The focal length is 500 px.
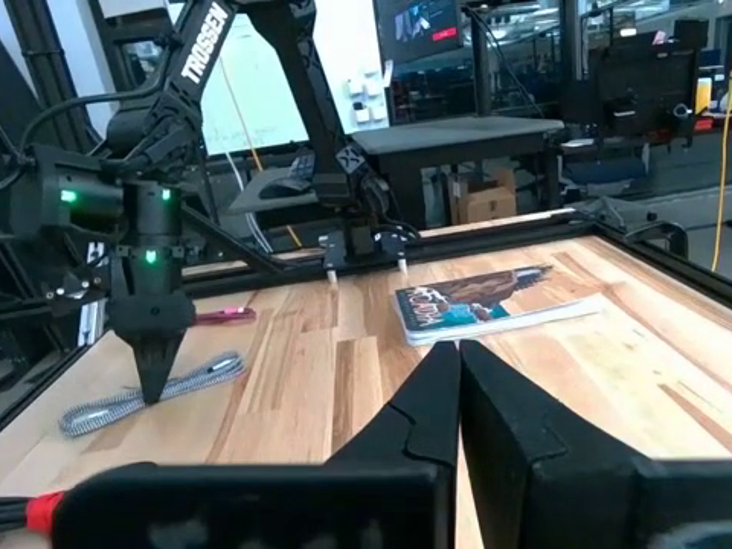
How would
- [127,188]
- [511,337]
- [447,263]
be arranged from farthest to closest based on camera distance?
[447,263], [511,337], [127,188]

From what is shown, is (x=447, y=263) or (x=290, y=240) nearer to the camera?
(x=447, y=263)

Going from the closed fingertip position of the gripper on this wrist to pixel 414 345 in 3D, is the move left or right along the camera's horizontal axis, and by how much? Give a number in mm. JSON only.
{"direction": "right", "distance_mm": 29}

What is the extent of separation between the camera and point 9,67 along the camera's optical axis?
2.813m

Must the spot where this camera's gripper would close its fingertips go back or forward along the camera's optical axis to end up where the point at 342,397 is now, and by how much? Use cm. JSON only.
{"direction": "forward", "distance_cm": 33.9}

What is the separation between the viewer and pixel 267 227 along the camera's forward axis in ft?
3.608

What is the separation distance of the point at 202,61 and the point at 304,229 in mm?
626

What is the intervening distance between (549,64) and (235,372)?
11.784ft

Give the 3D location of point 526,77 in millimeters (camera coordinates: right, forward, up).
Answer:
(1147, 3422, 1406)

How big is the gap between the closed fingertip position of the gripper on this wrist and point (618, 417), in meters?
0.310

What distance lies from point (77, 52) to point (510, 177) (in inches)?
109.85

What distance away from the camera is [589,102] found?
2262 millimetres

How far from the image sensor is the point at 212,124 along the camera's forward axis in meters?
3.050

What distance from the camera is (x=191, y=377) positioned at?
1.672 feet

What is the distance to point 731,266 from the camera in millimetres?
2388

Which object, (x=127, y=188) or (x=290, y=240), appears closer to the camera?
(x=127, y=188)

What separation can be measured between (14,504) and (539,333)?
1.444ft

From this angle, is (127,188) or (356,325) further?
(356,325)

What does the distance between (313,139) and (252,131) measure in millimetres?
2549

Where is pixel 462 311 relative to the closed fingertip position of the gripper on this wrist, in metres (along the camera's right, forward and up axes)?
(0.087, 0.437, -0.023)

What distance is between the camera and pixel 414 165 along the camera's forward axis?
3.573 feet

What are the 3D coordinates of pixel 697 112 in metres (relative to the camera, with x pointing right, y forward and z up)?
(1.505, 2.098, 0.739)

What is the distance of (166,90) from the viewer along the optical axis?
46.7 cm

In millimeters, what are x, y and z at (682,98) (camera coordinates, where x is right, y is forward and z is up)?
(1398, 2050, 780)

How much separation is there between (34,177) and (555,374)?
0.452 metres

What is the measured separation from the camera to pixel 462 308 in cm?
55.5

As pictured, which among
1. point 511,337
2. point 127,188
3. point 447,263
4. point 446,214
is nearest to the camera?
point 127,188
